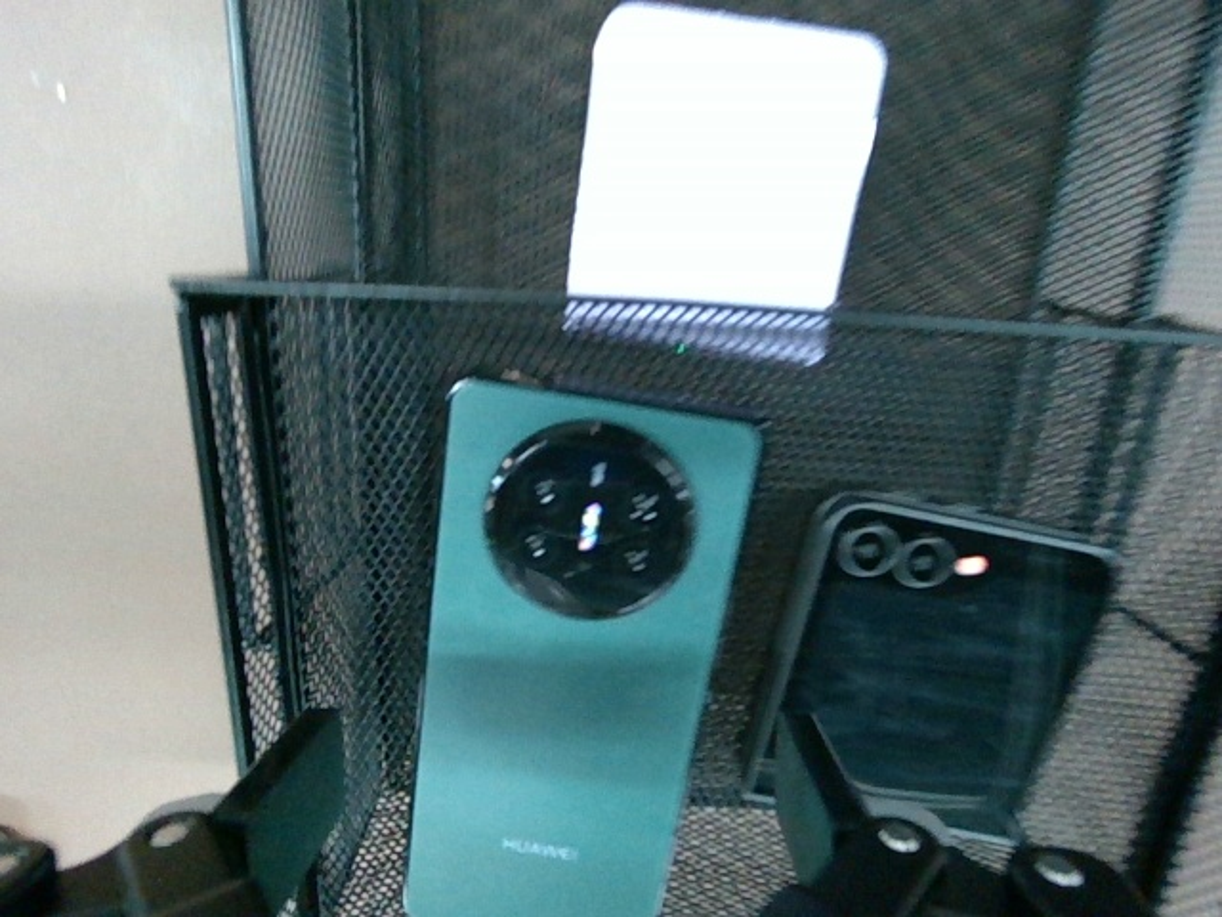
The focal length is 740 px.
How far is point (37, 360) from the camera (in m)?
0.296
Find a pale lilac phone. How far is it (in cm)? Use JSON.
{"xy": [726, 161], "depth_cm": 19.6}
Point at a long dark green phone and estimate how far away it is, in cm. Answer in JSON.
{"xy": [583, 652], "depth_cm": 17.6}
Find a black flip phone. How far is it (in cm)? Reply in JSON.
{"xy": [946, 660], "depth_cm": 17.4}
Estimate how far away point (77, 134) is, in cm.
27.2
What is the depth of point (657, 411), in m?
0.161
